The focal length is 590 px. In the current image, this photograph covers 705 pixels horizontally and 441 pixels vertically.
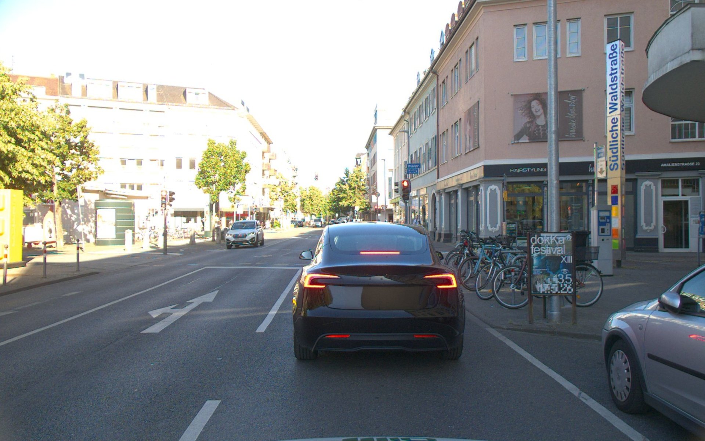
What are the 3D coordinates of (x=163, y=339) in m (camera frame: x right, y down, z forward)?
(-2.50, 1.50, 7.62)

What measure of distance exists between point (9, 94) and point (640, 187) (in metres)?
24.5

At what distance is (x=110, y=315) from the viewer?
990cm

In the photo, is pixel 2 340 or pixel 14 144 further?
pixel 14 144

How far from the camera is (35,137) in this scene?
21.1 metres

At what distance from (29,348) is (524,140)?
23.3 m

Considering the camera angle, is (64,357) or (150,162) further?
(150,162)

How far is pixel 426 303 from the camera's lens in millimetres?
5676

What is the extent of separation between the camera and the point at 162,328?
839 cm

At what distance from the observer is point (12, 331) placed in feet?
28.2

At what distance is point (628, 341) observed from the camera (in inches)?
192

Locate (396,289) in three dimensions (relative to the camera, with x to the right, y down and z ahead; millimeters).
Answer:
(363, 668, 5723)

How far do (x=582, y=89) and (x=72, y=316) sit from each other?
22.9m

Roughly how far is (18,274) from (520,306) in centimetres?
1495

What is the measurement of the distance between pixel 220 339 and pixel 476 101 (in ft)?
78.2

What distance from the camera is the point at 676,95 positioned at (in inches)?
452

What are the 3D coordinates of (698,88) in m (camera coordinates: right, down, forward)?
(6.23, -2.23, 10.86)

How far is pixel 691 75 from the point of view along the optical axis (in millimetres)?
9776

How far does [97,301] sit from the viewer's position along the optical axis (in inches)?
464

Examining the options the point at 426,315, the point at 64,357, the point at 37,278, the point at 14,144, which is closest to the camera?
the point at 426,315

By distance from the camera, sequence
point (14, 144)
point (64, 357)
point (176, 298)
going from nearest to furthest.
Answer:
point (64, 357) → point (176, 298) → point (14, 144)

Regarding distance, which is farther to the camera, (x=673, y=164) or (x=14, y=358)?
(x=673, y=164)

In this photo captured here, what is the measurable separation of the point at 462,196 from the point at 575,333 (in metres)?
24.7
